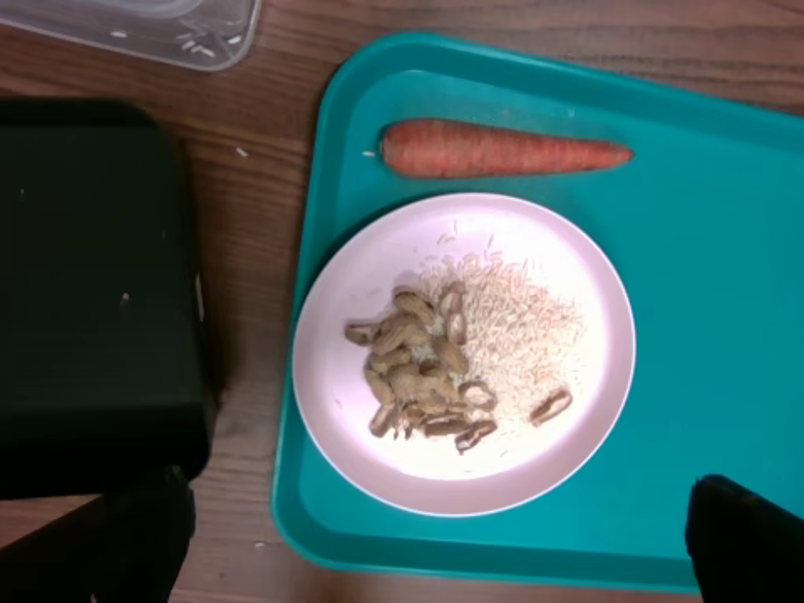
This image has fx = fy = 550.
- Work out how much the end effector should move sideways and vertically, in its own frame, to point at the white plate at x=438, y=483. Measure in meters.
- 0.002 m to the left, 0.167 m down
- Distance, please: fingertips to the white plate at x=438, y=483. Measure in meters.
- 0.241 m
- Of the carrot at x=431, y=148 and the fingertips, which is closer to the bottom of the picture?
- the fingertips
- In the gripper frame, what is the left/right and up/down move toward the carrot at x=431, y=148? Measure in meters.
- 0.005 m to the left, 0.025 m up
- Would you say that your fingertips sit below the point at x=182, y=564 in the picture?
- no
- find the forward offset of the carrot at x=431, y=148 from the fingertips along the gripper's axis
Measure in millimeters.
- 190 mm
